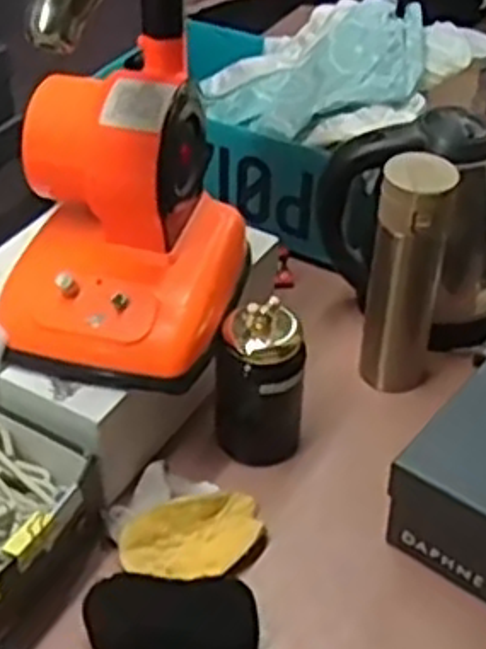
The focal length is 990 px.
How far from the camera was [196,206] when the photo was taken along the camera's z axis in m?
0.868

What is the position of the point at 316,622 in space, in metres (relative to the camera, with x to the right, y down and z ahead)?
(0.058, 0.233, 0.789)

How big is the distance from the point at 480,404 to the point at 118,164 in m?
0.349

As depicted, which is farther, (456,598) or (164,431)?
(164,431)

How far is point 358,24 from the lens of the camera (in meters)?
1.048

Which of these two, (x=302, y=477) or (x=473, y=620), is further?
(x=302, y=477)

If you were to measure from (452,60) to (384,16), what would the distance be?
0.102m

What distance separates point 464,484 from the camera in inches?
29.56

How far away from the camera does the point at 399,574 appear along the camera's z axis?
2.705 ft

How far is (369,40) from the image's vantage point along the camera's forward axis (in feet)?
3.420

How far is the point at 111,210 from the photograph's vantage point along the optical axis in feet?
2.651

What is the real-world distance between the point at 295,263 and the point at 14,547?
0.507m

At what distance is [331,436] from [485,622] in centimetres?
21.6

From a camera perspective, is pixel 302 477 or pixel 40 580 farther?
pixel 302 477

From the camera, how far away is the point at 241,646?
0.754 meters

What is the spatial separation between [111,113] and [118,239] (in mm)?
111

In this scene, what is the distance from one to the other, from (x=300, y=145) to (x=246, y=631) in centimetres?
51.2

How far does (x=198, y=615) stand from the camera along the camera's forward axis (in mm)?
757

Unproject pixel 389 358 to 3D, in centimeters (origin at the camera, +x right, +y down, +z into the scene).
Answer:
(14.1, 3.2, 95.3)

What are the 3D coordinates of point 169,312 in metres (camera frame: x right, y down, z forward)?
(-0.060, -0.011, 0.817)

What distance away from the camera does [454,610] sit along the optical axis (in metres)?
0.800
